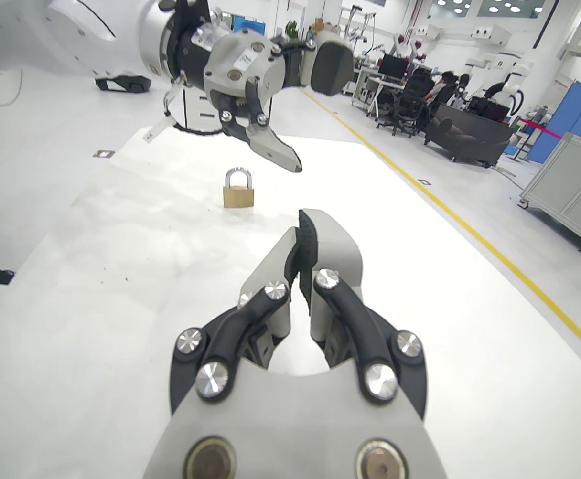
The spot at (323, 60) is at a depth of 196 millimeters.
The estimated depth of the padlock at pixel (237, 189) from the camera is 333 millimeters.
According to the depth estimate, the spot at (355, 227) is 359 millimeters from the camera.
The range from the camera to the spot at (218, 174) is 427 millimeters.
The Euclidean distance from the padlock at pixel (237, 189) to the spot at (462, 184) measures 3181 millimeters.
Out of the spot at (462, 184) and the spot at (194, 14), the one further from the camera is the spot at (462, 184).
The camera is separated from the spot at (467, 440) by 167 millimeters.
